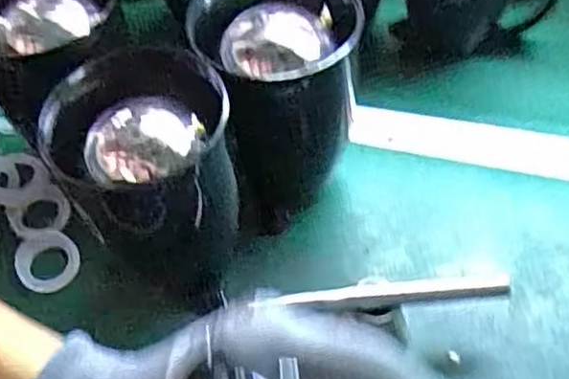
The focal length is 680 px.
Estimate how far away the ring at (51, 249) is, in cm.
62.3
